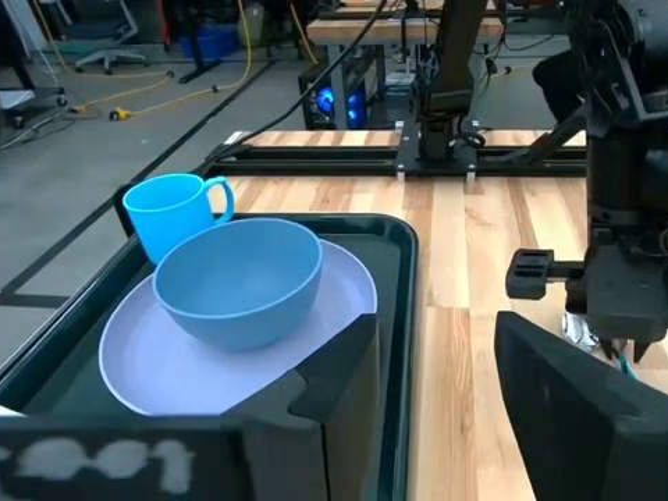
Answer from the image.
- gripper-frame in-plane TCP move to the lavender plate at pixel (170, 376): left by 20.6 centimetres, down by 16.9 centimetres
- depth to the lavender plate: 37.8 centimetres
